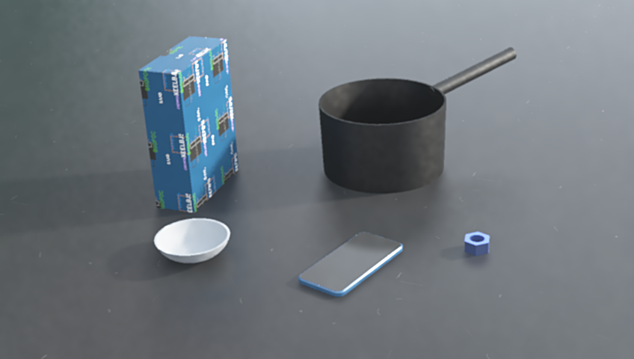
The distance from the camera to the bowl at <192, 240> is 141 centimetres.
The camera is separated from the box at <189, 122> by 145 centimetres.
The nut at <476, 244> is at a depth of 134 centimetres.
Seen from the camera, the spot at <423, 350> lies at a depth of 116 centimetres.
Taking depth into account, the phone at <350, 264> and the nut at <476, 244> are 17 centimetres apart.
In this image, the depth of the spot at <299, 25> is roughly 233 centimetres.
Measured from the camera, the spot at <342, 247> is 137 centimetres away.
